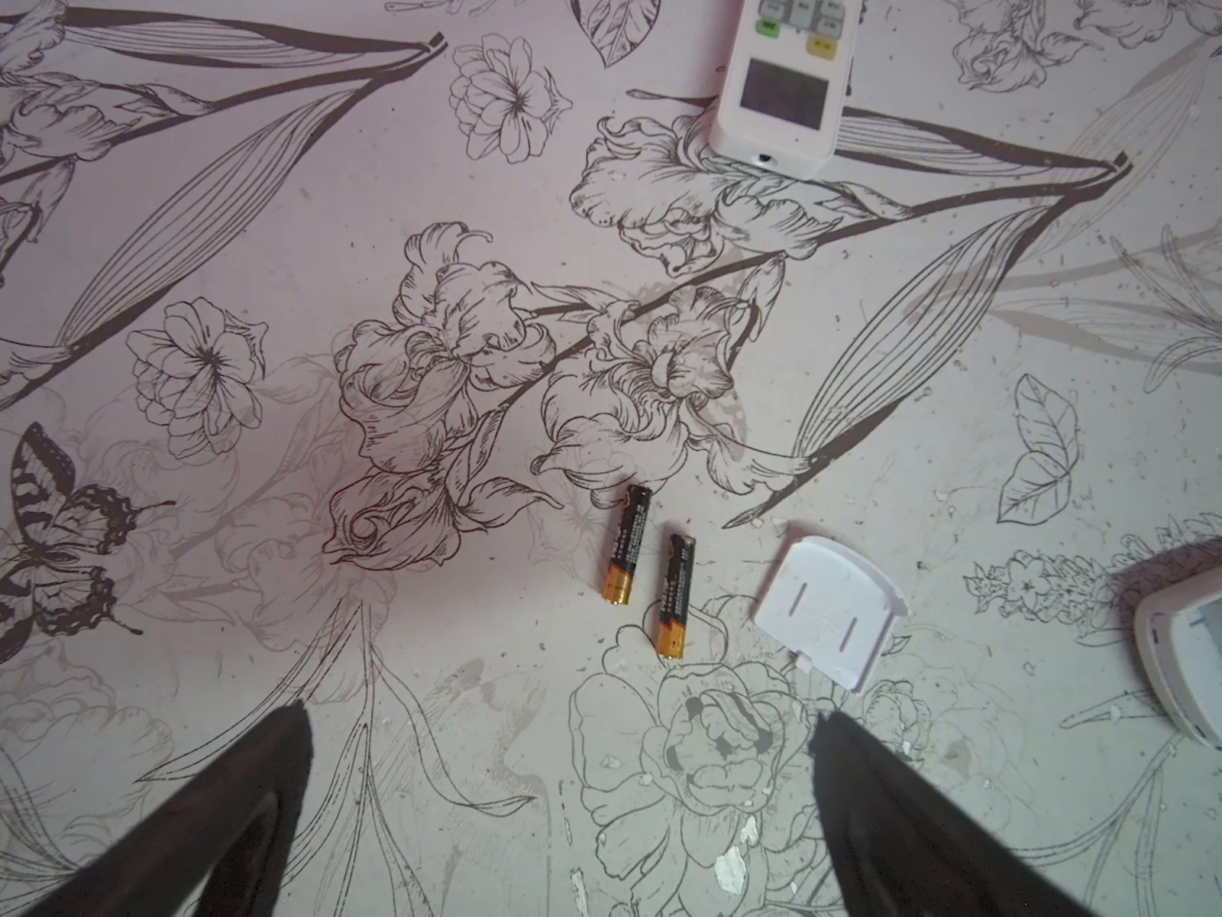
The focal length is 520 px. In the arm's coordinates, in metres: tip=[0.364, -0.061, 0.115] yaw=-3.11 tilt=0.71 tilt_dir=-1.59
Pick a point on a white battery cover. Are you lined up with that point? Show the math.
White battery cover: pixel (829, 608)
Where the gripper would land if lowered vertically: (538, 661)
Offset right in the picture ≈ 0.115 m
Offset up in the picture ≈ 0.017 m
Picture right, in the arm's axes = (cos(yaw), sin(yaw)) = (cos(-3.11), sin(-3.11)) = (-1.000, -0.032)
Picture up, in the arm's axes = (-sin(yaw), cos(yaw)) = (0.032, -1.000)
Move = offset right × picture right + offset up × picture up = 0.115 × (-1.000, -0.032) + 0.017 × (0.032, -1.000) = (-0.114, -0.021) m
Target = tip + move = (0.364, -0.061) + (-0.114, -0.021) = (0.250, -0.082) m
Length of the move = √((-0.114)² + (-0.021)²) = 0.116 m
Lined up (within 0.02 m)? 0.116 ≥ 0.02, so no
